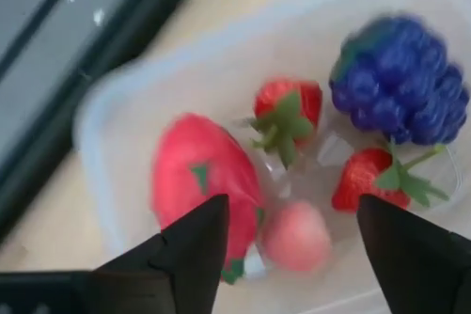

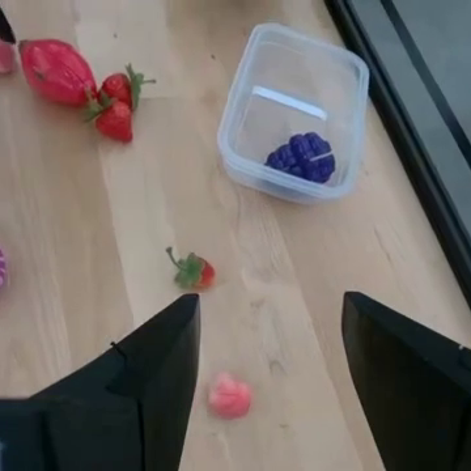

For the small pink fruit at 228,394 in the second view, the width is 3cm.
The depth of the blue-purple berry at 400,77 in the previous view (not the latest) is 11cm.
